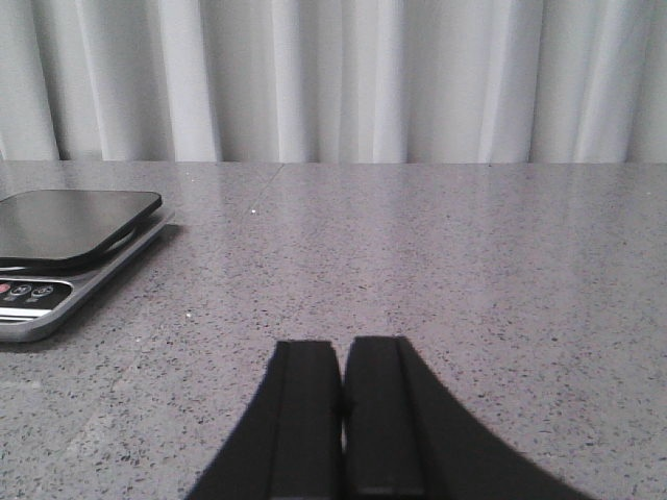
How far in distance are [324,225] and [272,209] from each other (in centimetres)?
7.1

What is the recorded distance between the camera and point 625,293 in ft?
1.152

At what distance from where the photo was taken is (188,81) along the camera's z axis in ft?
2.255

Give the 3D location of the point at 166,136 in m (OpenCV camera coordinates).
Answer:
(-0.239, -0.147, 0.751)

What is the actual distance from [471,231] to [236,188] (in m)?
0.279

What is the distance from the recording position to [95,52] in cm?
67.6

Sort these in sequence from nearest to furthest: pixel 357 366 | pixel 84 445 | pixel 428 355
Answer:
1. pixel 357 366
2. pixel 84 445
3. pixel 428 355

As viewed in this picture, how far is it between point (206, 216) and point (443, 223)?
23.1 centimetres

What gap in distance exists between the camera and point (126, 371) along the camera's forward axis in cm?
28.2

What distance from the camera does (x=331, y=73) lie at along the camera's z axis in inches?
26.63

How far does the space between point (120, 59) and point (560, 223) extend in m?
0.586

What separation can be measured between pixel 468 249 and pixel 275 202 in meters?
0.216

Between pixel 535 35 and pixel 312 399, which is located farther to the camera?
pixel 535 35

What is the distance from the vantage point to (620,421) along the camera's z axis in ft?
0.789

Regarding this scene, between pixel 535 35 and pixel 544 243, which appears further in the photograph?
pixel 535 35

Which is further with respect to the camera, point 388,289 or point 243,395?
point 388,289

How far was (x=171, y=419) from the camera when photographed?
247mm

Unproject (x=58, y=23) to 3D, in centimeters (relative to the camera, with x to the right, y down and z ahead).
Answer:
(-36.2, -28.6, 69.1)

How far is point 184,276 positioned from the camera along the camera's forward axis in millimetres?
387

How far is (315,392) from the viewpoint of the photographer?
85mm

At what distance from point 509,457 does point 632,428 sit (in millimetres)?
213

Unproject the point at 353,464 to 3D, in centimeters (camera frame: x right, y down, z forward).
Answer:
(0.3, 3.2, 7.2)

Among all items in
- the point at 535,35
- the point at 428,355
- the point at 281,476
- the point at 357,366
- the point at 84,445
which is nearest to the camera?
the point at 281,476
